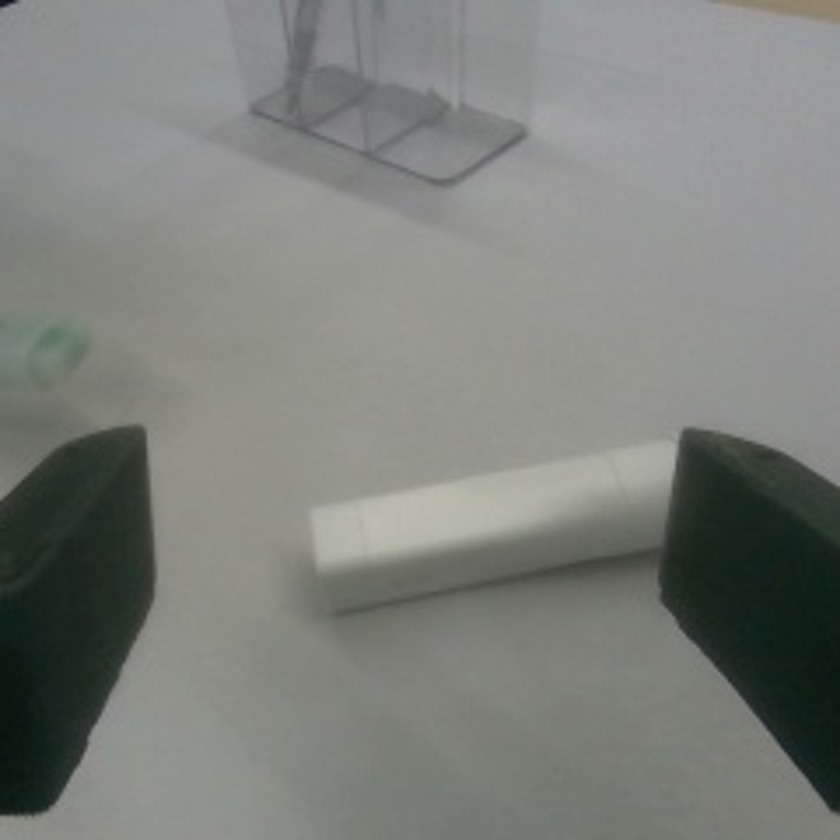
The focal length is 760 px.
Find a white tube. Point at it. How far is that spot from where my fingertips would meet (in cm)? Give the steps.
Where the fingertips would meet: at (398, 464), depth ≈ 11.2 cm
White tube: at (407, 544), depth ≈ 16.9 cm
Forward = object depth − fingertip depth = 16.9 − 11.2 = 5.7 cm
Right of the fingertips ≈ 0.7 cm
Down from the fingertips ≈ 2.1 cm
Distance = √(forward² + right² + down²) = √(5.7² + 0.7² + 2.1²) = 6.1 cm
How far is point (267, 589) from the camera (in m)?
0.189
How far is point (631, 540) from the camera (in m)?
0.172
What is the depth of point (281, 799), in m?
0.155
